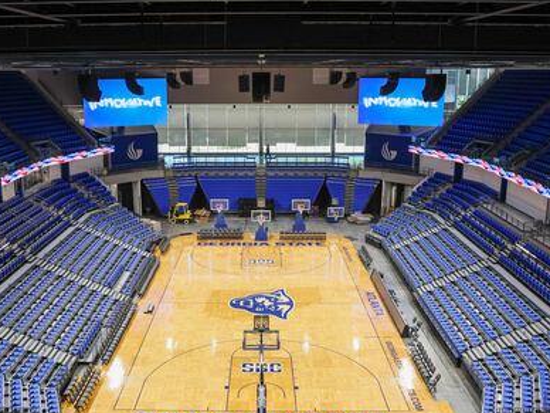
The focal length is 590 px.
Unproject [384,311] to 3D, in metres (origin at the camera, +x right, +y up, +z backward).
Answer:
(4.53, -4.34, -24.71)

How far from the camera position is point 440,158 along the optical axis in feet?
114

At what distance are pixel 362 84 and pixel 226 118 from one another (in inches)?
405

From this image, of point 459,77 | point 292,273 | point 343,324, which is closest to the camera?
point 343,324

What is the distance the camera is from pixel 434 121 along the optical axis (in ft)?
111

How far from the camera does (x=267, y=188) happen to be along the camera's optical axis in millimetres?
39106

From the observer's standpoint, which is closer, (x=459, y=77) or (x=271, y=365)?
(x=271, y=365)

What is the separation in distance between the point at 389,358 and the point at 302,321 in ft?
13.2

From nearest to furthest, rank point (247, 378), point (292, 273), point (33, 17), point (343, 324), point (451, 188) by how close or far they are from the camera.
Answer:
point (33, 17) < point (247, 378) < point (343, 324) < point (292, 273) < point (451, 188)

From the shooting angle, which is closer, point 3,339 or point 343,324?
point 3,339

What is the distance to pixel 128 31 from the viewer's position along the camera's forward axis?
967 centimetres

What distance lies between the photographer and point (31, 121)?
3330 centimetres

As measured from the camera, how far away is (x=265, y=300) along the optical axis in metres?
25.5

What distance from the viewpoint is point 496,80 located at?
124ft

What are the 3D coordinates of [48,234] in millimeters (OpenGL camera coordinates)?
(-10799, -1355, -27808)

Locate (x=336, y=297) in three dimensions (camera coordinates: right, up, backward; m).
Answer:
(2.69, -3.98, -26.07)

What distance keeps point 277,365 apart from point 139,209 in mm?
20892

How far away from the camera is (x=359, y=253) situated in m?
32.2

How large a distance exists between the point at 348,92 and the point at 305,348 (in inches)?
866

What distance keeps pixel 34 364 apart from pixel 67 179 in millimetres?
17292

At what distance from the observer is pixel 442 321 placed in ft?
72.9

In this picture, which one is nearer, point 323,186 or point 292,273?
point 292,273

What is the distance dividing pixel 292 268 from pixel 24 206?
13.6 metres
